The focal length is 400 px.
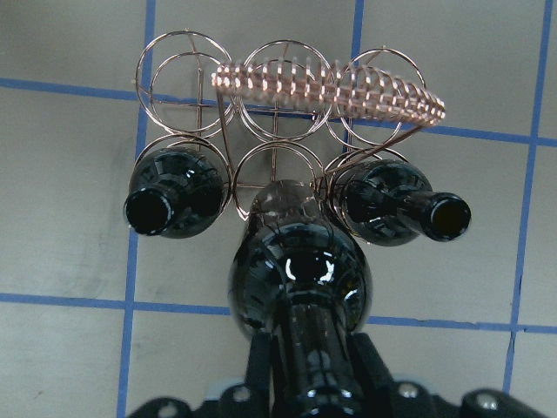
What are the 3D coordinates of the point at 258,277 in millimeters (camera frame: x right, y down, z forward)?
(-12, 32, 183)

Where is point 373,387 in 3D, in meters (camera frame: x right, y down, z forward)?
(0.026, 0.051, 0.114)

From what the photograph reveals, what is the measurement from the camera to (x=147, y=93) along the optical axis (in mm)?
450

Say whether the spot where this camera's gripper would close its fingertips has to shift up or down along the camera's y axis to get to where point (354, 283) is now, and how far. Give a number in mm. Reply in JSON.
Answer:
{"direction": "up", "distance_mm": 25}

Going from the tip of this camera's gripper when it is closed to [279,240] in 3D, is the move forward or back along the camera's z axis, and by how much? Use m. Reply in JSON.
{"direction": "forward", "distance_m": 0.029}

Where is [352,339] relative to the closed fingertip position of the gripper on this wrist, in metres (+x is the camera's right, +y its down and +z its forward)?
(0.014, -0.012, -0.013)

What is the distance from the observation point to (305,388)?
0.11 metres

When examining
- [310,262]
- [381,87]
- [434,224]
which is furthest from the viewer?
[434,224]

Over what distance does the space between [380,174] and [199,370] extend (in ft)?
1.06

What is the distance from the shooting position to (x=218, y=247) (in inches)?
18.58

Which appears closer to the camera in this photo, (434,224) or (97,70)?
(434,224)

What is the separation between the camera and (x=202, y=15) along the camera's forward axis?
0.46 meters

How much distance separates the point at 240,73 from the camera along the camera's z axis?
0.498ft

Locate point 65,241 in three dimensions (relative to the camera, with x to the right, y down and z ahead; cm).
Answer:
(-24.7, 4.0, 45.5)

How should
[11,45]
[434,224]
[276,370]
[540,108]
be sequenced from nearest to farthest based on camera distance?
1. [276,370]
2. [434,224]
3. [11,45]
4. [540,108]

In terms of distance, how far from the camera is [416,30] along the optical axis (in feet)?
1.57

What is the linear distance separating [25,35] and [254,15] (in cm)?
25.3

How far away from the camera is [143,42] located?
1.477 ft

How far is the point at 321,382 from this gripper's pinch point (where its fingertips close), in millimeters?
48

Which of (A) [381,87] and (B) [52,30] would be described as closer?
(A) [381,87]

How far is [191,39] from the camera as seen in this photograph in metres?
0.45

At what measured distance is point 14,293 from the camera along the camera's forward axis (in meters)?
0.45

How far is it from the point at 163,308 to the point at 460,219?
35.9 cm

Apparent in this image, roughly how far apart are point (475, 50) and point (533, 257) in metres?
0.27

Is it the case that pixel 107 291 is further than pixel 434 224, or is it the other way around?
pixel 107 291

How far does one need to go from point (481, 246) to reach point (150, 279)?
407 mm

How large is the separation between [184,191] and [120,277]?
0.865 feet
